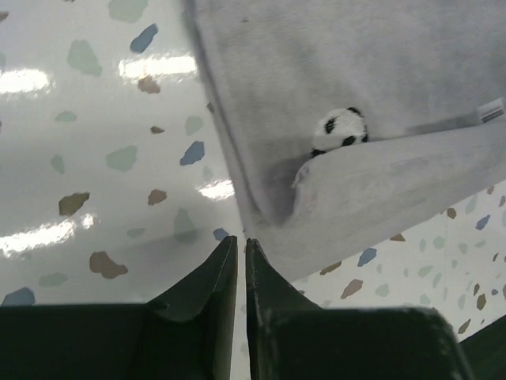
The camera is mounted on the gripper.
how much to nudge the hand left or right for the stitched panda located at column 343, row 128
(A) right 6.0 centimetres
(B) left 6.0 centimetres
(A) right 6.0 centimetres

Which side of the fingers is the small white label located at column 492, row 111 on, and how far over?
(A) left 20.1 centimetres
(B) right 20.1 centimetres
(B) right 20.1 centimetres

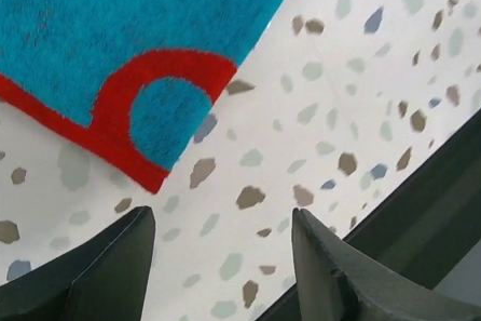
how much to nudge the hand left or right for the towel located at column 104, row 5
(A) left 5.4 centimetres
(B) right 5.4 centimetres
(A) left 5.4 centimetres

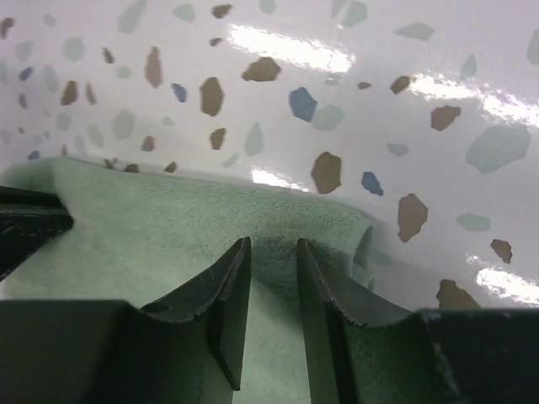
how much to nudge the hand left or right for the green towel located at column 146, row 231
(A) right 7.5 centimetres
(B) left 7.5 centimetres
(B) left 7.5 centimetres

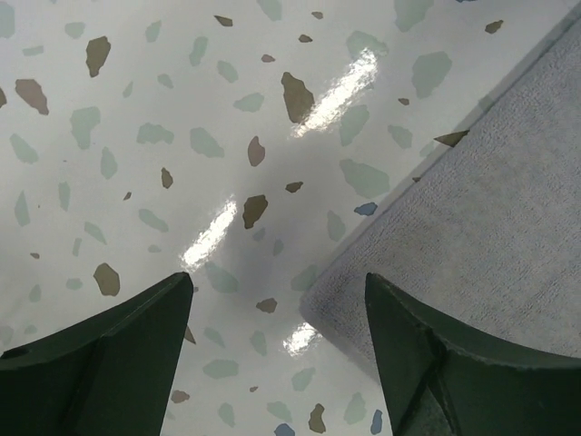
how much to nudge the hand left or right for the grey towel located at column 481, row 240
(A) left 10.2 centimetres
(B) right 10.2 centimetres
(B) right 10.2 centimetres

